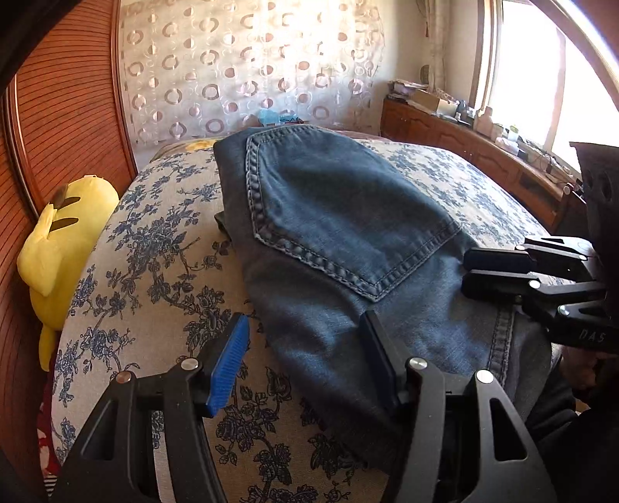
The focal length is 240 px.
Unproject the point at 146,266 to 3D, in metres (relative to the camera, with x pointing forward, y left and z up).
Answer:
(0.163, 0.127, -0.005)

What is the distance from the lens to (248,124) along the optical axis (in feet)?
5.602

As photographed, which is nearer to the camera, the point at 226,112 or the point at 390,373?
the point at 390,373

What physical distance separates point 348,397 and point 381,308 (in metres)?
0.044

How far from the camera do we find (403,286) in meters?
0.113

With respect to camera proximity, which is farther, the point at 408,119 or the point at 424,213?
the point at 408,119

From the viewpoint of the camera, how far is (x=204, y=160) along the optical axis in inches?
12.28

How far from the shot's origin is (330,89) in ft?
5.382

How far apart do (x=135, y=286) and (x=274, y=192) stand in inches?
4.92

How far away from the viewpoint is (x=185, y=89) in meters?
1.323

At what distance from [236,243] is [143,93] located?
2065 millimetres

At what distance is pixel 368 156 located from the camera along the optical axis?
0.164m

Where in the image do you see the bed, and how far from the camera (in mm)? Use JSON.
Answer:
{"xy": [154, 247], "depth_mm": 179}

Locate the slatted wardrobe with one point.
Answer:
(69,116)

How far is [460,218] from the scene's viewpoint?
0.786 ft

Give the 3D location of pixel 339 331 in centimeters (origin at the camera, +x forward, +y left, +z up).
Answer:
(10.1, -1.6, -3.1)

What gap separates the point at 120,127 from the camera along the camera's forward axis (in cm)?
71.6

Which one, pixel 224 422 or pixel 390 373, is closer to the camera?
pixel 390 373

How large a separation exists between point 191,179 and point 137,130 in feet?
6.291
